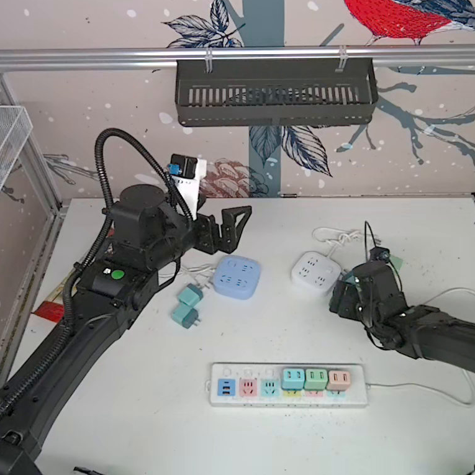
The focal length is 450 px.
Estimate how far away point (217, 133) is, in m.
1.126
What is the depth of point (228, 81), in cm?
96.6
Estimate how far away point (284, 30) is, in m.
0.940
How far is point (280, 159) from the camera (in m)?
1.191
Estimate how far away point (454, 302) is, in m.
1.026
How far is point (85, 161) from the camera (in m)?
1.183
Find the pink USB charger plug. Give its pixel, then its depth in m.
(339, 380), 0.833 m
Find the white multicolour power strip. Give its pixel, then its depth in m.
(261, 385), 0.875 m
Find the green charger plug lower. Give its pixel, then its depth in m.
(315, 379), 0.834 m
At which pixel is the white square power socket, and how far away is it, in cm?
(320, 272), 104.4 cm
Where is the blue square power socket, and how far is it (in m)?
(238, 277), 1.042 m
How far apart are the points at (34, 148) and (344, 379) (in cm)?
90.9
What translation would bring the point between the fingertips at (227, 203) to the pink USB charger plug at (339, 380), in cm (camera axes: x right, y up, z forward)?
20.3, -32.2, 7.9
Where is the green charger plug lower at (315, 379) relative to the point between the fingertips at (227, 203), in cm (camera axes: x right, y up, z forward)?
16.0, -31.8, 8.0
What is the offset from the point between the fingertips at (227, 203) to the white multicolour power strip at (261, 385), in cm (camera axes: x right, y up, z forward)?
6.0, -34.3, 12.1
